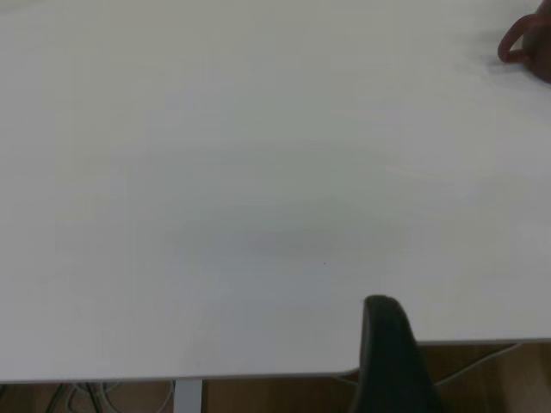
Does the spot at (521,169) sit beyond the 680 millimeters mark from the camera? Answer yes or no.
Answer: no
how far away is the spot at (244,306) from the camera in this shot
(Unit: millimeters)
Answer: about 485 millimeters
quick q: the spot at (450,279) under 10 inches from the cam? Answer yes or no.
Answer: no
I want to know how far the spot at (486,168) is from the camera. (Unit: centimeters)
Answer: about 54.1 centimeters
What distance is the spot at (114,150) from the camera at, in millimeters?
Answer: about 561 millimeters
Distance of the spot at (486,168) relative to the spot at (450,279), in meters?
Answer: about 0.129 meters
